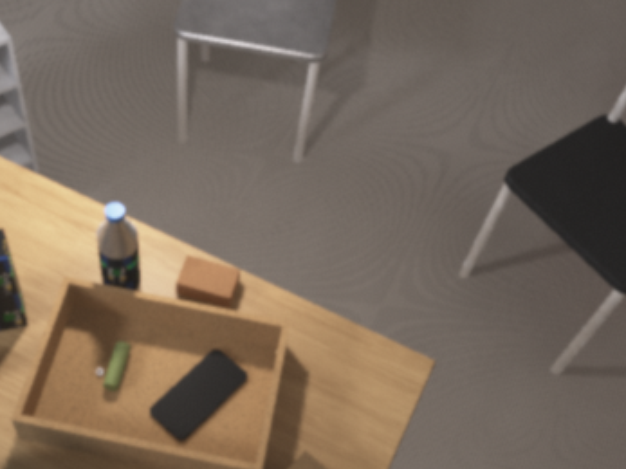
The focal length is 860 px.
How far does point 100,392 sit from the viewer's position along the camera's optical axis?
1.36m

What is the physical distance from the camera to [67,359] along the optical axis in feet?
4.54

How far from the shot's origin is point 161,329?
144.2 cm

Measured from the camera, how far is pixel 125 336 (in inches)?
56.08

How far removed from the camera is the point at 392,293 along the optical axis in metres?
2.54

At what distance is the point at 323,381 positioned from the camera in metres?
1.43

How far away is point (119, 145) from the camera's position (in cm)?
273.1

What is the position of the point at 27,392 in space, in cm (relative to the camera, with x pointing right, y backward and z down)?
(-43.1, -126.8, 23.9)

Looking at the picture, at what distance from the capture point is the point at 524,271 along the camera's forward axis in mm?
2649

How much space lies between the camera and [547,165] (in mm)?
2281

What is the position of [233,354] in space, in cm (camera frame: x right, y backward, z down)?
(-13.3, -143.3, 20.2)
